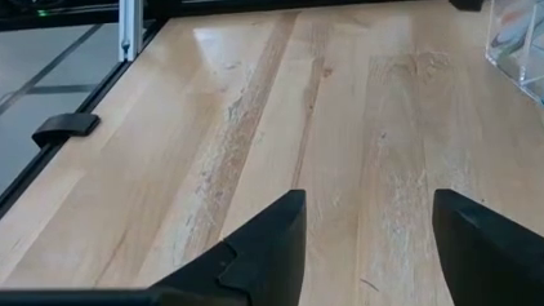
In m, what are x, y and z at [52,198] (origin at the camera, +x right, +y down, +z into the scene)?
(-0.173, 0.035, 0.360)

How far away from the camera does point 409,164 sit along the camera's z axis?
0.299 m

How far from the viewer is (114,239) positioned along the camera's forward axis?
0.312 metres

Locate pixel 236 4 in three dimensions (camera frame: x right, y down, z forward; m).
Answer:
(-0.046, -0.197, 0.554)

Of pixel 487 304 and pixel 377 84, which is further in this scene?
pixel 377 84

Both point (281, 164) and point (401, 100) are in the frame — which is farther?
point (401, 100)

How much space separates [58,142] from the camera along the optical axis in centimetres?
41.7

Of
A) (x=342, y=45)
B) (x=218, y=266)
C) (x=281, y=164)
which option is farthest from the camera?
(x=342, y=45)

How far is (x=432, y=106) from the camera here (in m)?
0.340

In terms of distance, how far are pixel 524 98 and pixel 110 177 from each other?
0.350 m

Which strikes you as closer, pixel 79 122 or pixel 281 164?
pixel 281 164

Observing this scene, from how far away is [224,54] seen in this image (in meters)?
0.481

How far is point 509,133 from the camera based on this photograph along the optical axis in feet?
0.977

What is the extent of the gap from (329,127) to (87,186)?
203 mm

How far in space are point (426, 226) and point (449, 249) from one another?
17.9 cm

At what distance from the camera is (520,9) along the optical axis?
12.05 inches

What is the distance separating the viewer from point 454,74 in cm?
36.6

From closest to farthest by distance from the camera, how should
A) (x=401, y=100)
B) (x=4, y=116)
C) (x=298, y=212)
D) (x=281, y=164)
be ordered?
(x=298, y=212)
(x=281, y=164)
(x=401, y=100)
(x=4, y=116)

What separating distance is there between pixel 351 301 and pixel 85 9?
575 millimetres

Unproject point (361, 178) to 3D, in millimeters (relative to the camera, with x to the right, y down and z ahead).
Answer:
(66, 19, 299)

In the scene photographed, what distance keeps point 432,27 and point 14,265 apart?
0.428 meters

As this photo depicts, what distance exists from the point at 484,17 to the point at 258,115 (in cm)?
27.5

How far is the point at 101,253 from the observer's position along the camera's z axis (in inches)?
11.99
